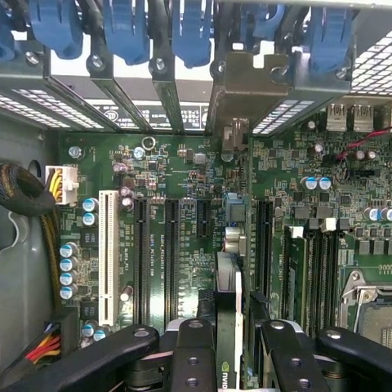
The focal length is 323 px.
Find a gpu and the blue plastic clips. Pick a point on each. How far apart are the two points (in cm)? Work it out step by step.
Gpu: at (229, 303), depth ≈ 13.2 cm
Blue plastic clips: at (192, 28), depth ≈ 9.2 cm
Gap in the image plane ≈ 9.3 cm
Depth gap = 13.2 − 9.2 = 4.0 cm
Total distance = √(gap in the image plane² + depth gap²) = √(9.3² + 4.0²) = 10.1 cm
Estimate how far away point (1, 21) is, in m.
0.092
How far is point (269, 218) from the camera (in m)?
0.217
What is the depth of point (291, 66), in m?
0.109
